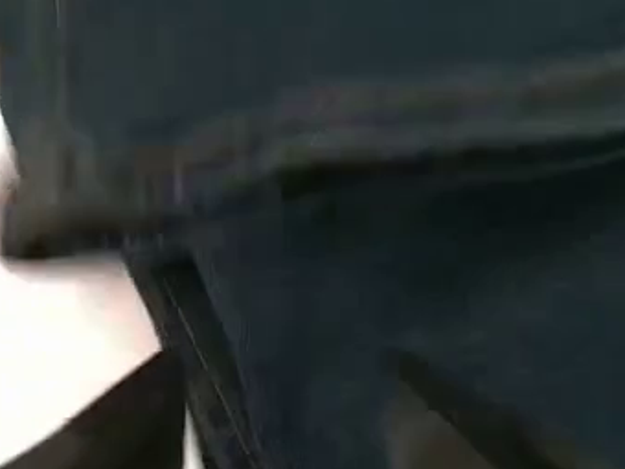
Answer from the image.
Compared to the spot at (397, 206), how much farther from the lens is the spot at (2, 142) in m? Roughly is fine.

0.03 m.

Which object lies further away from the lens, the spot at (359, 446) or the spot at (13, 70)?

The spot at (13, 70).

distance from camera to the spot at (409, 74) in m? Roughly is fine.

0.17 m.

Checking: how far is the spot at (377, 56) from my camera right now in m? Roughly is fine.

0.17 m.

is the camera less than 0.095 m away from the spot at (125, 217)
Answer yes or no.

No.

Estimate the real-world distance between the spot at (377, 56) and the spot at (359, 446). I need it in m. Roughly is fine.

0.11 m.

